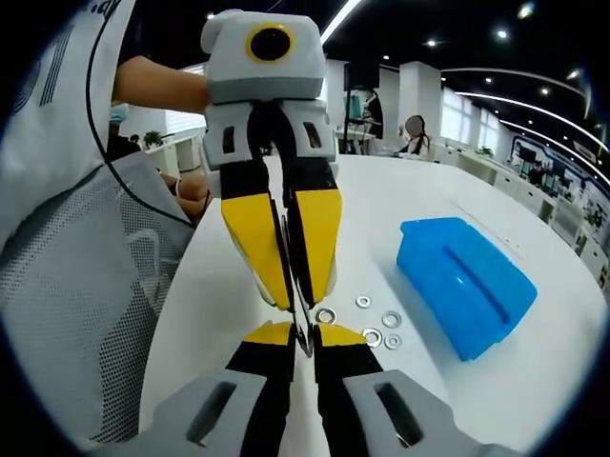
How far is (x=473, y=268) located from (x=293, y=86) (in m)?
0.290

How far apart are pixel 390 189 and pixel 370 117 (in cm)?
173.7

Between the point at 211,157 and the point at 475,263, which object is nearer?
the point at 211,157

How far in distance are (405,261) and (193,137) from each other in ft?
14.053

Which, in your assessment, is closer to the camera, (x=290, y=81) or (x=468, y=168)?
(x=290, y=81)

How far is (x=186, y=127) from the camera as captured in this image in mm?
3472

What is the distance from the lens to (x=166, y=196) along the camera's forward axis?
0.251 m

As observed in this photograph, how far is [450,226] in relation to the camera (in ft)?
0.759

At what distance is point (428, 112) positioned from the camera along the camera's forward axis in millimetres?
3085

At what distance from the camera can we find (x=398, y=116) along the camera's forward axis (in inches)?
148.19

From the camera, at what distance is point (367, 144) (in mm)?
2184

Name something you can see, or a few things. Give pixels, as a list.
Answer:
- thin metal tweezers [307, 346]

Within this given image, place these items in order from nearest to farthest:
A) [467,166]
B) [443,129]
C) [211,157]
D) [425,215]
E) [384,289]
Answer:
[211,157], [384,289], [425,215], [467,166], [443,129]

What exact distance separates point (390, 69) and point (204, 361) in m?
5.394

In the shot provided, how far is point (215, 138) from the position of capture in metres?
0.094

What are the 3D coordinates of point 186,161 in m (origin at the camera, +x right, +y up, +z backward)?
(-2.396, 1.423, -3.291)

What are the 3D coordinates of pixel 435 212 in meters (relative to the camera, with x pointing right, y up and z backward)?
(0.268, 0.043, -0.360)

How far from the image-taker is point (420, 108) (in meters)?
3.022
